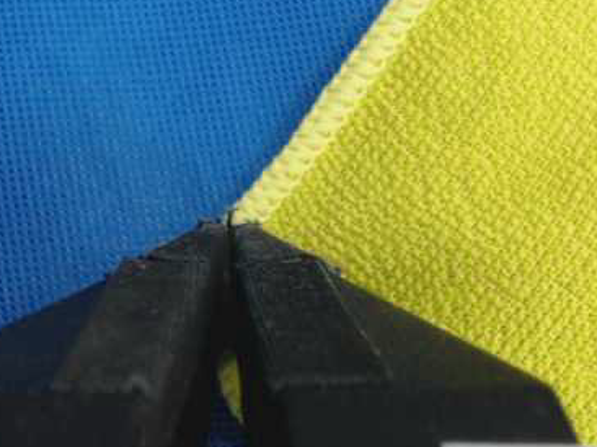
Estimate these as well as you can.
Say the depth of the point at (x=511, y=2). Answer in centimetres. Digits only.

18.6

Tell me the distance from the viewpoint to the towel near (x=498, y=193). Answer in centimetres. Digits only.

17.4

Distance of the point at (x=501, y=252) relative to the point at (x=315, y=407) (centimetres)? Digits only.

9.5

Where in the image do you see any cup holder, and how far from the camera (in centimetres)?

not in the image

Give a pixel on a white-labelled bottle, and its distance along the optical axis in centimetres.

white-labelled bottle not visible

